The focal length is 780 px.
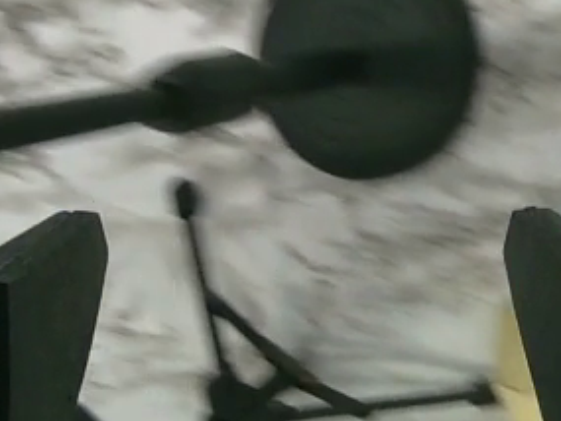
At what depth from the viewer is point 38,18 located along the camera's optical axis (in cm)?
44.7

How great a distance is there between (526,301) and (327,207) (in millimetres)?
247

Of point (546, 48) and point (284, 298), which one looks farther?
point (284, 298)

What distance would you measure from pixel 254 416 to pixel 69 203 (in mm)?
182

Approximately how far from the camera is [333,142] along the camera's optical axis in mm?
359

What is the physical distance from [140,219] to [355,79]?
16.5cm

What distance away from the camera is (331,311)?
1.294ft

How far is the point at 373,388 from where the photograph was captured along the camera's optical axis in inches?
15.47

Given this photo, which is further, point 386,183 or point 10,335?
point 386,183

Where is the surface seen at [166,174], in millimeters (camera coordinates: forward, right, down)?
(426, -61, -20)

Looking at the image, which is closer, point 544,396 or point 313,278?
point 544,396

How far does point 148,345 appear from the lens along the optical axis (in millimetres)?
461

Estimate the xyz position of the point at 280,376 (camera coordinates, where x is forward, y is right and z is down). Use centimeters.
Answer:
(38.2, 0.1, 7.9)

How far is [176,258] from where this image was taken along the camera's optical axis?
1.431 ft

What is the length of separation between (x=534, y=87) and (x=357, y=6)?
84mm

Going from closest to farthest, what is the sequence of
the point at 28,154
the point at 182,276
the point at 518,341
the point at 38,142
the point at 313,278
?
the point at 38,142 → the point at 518,341 → the point at 313,278 → the point at 182,276 → the point at 28,154

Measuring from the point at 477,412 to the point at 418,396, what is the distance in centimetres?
2.9

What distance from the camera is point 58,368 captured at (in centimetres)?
12.9

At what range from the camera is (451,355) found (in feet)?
1.206

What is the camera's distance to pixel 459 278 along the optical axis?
356 mm

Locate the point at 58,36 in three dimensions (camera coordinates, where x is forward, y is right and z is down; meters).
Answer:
(0.442, -0.127, -0.100)

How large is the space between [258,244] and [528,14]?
17.9 cm

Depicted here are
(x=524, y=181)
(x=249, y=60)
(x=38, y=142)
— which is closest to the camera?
(x=38, y=142)
